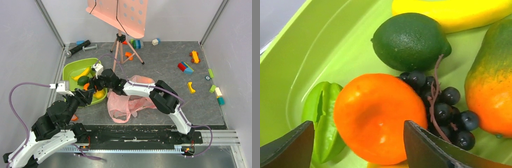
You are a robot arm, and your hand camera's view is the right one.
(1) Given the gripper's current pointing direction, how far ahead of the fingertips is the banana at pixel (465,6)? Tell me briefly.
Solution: The banana at pixel (465,6): 14.2 cm.
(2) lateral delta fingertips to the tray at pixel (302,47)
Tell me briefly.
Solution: Just about 7.9 cm left.
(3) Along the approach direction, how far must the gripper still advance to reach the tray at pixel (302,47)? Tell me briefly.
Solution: Approximately 15.6 cm.
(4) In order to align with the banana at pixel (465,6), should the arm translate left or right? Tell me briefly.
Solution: For the banana at pixel (465,6), it's right.
